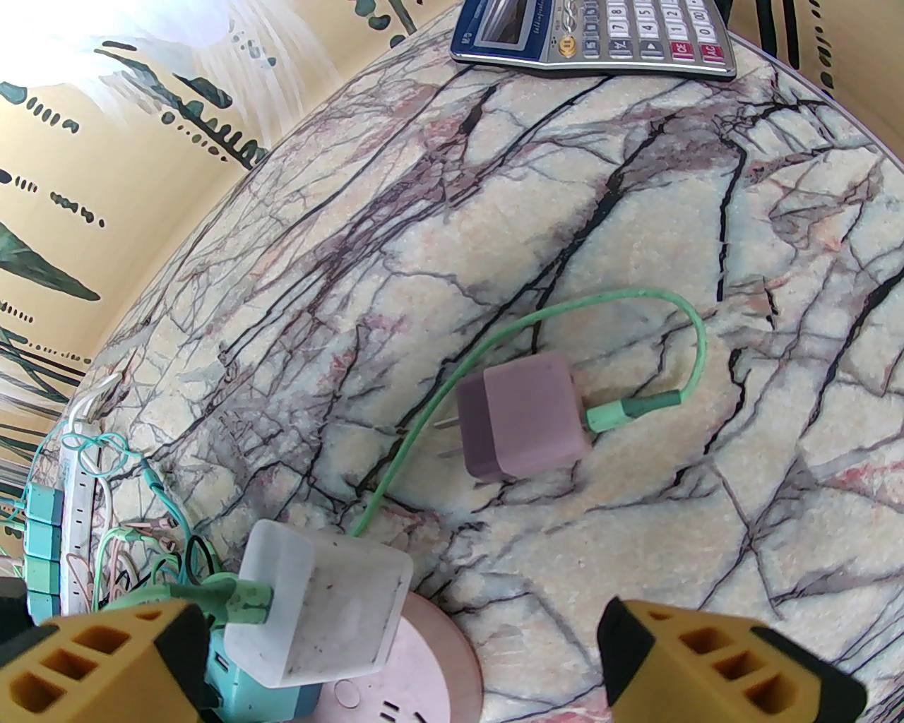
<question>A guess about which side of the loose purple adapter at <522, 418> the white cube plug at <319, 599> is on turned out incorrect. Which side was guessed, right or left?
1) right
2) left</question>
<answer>1)</answer>
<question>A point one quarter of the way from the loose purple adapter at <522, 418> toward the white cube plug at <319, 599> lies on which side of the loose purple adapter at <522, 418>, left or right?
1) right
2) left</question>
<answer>2)</answer>
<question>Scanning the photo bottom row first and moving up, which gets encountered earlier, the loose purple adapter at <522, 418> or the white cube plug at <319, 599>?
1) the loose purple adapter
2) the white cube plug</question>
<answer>2)</answer>
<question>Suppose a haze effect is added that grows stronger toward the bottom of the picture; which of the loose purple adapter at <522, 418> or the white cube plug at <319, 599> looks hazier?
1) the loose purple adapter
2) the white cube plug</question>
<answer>2)</answer>
